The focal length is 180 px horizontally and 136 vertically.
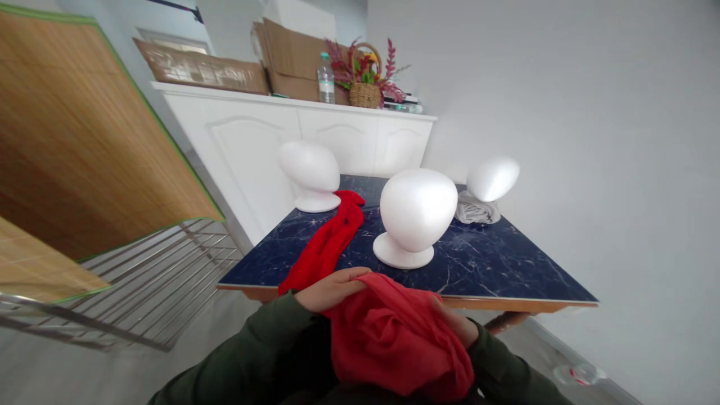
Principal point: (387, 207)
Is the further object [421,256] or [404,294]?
[421,256]

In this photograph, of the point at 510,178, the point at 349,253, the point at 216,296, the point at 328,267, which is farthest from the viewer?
the point at 216,296

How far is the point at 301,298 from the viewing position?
0.773 feet

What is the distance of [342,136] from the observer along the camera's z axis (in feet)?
2.943

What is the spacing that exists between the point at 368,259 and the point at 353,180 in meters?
0.606

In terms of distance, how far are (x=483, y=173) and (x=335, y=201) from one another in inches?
21.28

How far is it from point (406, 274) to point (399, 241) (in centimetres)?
13.8

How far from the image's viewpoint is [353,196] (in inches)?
28.16

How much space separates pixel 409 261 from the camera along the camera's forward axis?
415 millimetres

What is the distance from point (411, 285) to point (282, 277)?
10.83 inches

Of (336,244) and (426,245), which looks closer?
(426,245)

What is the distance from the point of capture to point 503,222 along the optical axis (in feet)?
2.251

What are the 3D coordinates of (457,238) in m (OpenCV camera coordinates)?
(0.222, 0.128, 0.559)

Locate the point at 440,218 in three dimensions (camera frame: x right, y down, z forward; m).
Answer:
(0.101, 0.027, 0.334)

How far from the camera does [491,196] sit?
0.608 metres

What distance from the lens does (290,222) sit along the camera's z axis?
554 mm

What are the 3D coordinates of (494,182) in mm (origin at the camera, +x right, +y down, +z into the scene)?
(362, -113, 595)

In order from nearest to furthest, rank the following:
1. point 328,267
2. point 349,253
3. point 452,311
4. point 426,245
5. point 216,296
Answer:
point 452,311, point 426,245, point 328,267, point 349,253, point 216,296

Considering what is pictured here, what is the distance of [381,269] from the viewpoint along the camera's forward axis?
422 mm

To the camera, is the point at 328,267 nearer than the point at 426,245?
No

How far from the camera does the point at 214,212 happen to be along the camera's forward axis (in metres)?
0.842

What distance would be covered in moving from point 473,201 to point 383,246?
1.378ft

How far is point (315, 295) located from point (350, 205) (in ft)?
1.518
